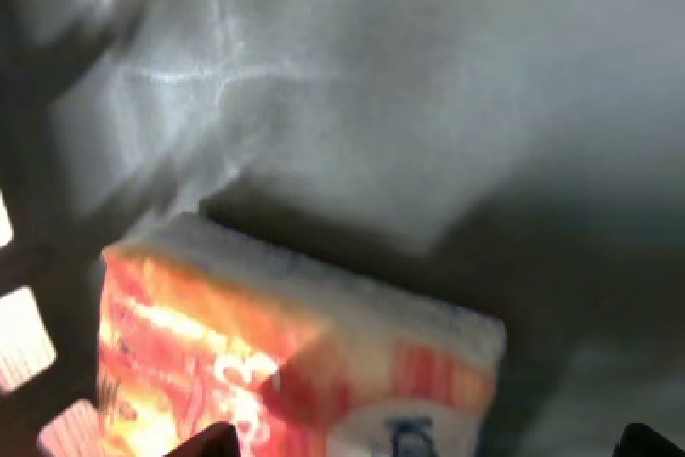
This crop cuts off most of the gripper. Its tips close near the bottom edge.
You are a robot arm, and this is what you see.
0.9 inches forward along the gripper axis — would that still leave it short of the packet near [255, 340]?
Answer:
no
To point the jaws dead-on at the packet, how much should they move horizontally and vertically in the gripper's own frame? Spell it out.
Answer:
one inch to the left, one inch up
